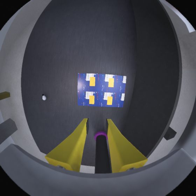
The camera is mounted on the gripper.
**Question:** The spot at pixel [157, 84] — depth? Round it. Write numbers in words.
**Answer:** Nineteen centimetres

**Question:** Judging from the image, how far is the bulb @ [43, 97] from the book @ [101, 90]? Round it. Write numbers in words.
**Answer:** Thirty-four centimetres

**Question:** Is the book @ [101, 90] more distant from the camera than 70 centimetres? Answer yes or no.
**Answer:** No

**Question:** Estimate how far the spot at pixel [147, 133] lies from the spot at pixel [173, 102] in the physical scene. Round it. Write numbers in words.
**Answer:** Fourteen centimetres

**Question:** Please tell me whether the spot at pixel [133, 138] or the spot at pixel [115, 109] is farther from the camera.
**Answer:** The spot at pixel [115, 109]

